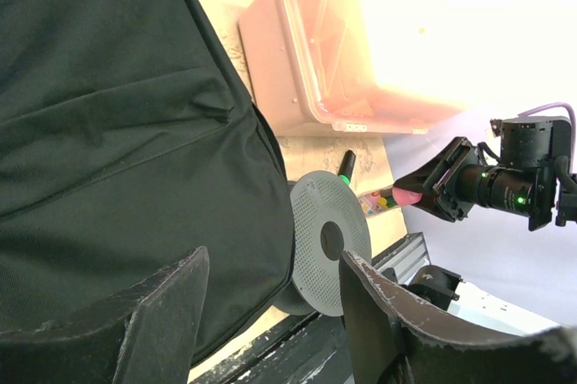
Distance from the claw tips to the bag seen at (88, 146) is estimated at 19 cm.
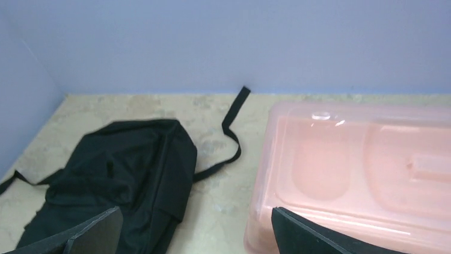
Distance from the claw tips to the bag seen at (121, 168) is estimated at 39 cm.
